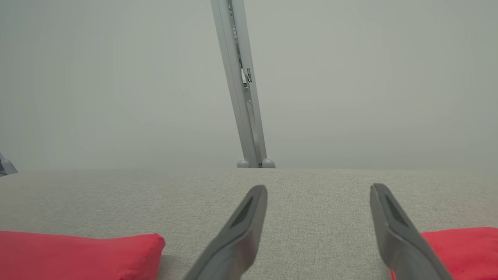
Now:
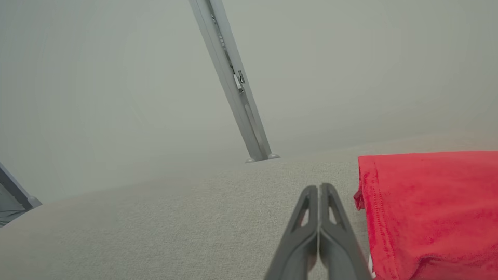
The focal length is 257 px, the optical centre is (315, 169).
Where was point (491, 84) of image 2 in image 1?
out of view
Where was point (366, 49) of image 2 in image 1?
[383, 69]
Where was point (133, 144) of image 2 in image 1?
[123, 124]
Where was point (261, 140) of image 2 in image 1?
[258, 141]
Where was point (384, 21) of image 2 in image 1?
[406, 44]
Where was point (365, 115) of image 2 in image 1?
[370, 136]
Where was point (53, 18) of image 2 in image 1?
out of view
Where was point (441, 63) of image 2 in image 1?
[456, 97]
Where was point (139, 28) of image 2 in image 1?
[150, 4]
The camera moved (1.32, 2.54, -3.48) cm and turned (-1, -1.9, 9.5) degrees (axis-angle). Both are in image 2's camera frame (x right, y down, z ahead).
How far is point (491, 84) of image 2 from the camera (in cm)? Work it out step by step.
Match in image 1: out of view, so can't triangulate
Depth by eye ≈ 65.7 cm
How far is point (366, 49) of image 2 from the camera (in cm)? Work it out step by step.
Match in image 1: (383, 69)
Lens distortion: small
Corrected for the turn = (383, 69) rotated by (1, 1.9, -9.5) degrees = (375, 52)
Parallax in x = 375 - 366 = 9 px, too small to triangulate
Depth by eye ≈ 64.8 cm
